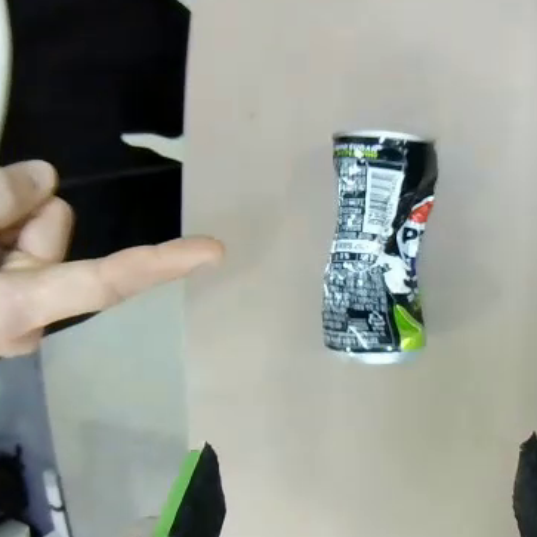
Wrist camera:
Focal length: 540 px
Before I go further, how long is the can?
[A] 2.7 in
[B] 4.2 in
[C] 1.7 in
[D] 6.6 in

[B]

What's the distance from my viewpoint to the can?
[A] 9.2 in
[B] 6.4 in

[A]

